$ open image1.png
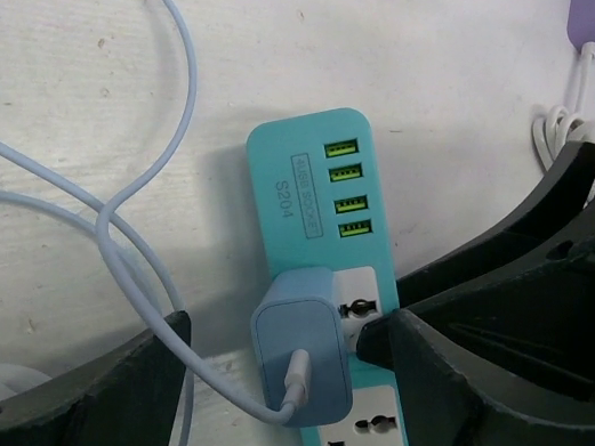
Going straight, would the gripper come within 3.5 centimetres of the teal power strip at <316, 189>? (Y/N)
Y.
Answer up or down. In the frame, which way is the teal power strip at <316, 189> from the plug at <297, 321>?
Up.
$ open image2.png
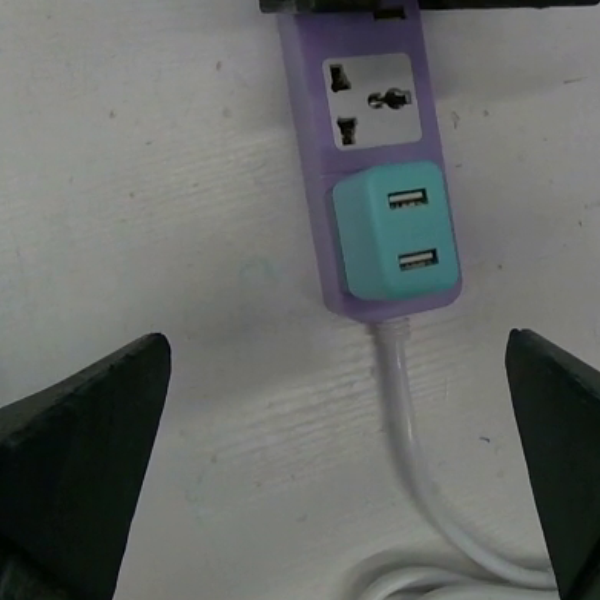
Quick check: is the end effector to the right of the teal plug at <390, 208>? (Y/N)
N.
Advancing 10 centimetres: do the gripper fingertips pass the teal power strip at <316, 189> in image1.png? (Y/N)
Y.
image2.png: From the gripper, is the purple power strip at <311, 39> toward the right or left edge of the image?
Left.
